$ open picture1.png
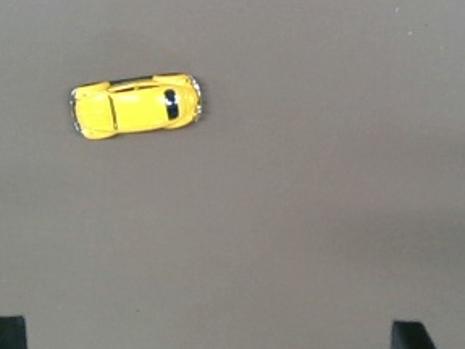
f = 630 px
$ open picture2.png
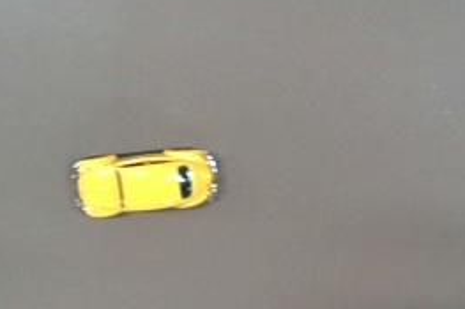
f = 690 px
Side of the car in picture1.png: left.
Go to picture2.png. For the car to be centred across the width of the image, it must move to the right.
